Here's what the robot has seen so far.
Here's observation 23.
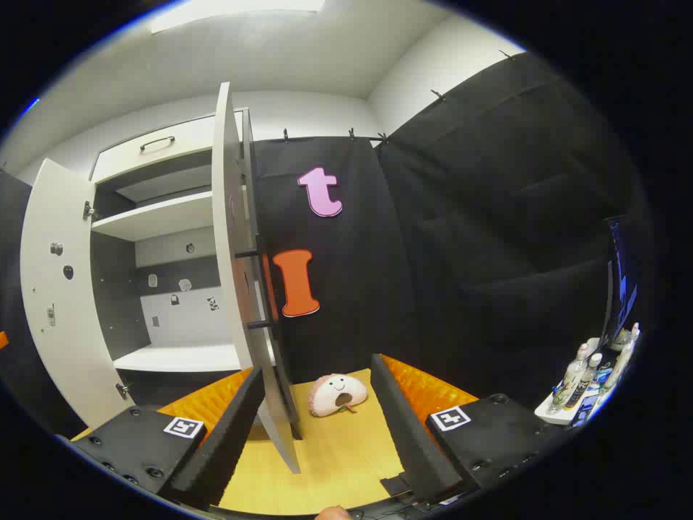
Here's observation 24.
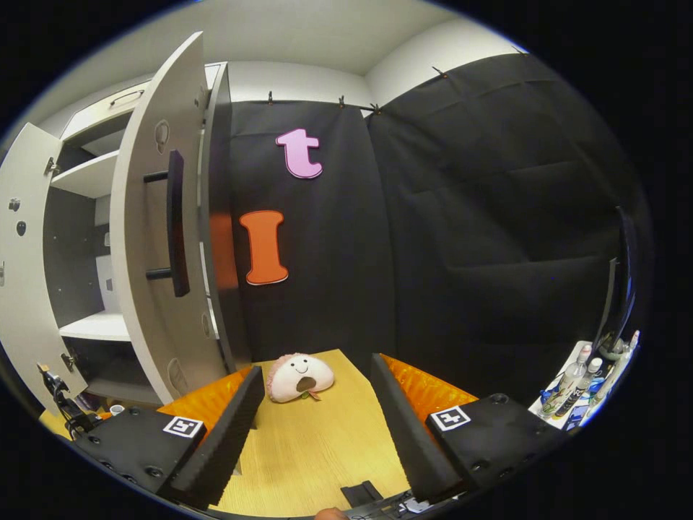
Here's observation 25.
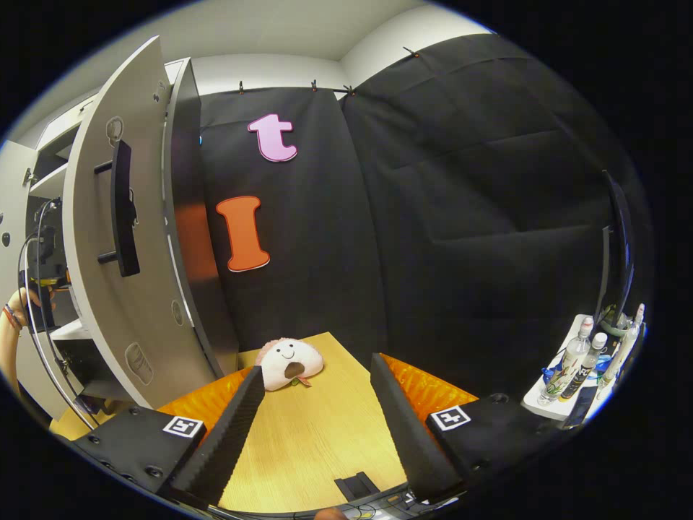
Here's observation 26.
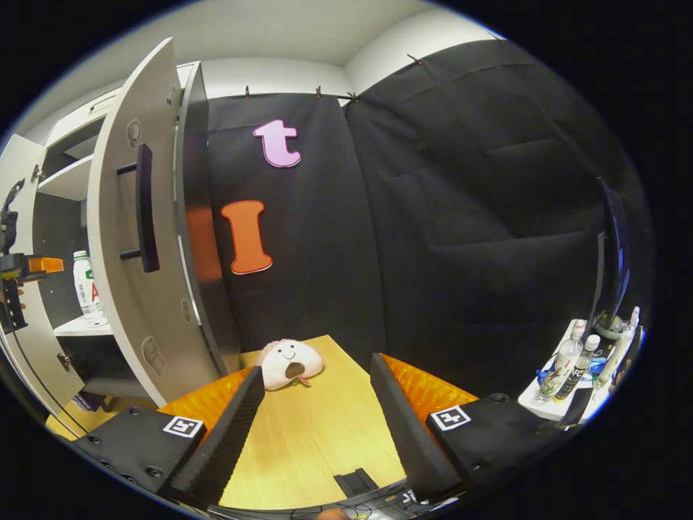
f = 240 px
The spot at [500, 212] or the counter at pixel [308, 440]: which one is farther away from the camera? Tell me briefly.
The spot at [500, 212] is further away.

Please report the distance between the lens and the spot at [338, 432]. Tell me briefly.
About 16.4 inches.

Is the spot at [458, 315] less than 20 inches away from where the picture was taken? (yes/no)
No

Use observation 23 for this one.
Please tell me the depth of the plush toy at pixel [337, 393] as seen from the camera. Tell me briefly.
26.8 inches from the camera.

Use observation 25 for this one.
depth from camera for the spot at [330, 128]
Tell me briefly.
It's roughly 40.0 inches from the lens.

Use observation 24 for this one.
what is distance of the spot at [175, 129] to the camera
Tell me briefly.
Close to 8.6 inches.

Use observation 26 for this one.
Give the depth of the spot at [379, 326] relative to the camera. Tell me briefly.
It's roughly 44.8 inches from the lens.

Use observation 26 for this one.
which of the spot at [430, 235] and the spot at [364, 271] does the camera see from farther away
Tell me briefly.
The spot at [364, 271], I'd say.

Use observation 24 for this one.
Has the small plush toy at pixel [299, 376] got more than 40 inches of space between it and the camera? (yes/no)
No

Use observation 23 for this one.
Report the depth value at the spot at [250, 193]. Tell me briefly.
It's roughly 20.7 inches from the lens.

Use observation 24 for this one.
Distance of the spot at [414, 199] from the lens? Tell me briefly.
About 40.6 inches.

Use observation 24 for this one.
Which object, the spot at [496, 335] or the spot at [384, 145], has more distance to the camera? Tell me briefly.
The spot at [384, 145], by depth.

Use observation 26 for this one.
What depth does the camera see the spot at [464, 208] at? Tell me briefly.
The depth is 31.9 inches.

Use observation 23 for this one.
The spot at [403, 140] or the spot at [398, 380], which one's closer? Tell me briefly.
The spot at [398, 380] is in front.

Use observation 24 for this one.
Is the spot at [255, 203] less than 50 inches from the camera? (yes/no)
Yes

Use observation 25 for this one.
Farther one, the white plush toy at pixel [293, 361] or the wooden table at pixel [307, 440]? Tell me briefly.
The white plush toy, by depth.

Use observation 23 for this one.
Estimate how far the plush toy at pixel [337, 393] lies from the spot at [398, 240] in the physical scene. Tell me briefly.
The distance is about 36.0 inches.

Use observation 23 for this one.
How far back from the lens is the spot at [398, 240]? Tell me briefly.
49.1 inches, roughly.

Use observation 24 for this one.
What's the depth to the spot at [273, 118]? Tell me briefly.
37.0 inches.

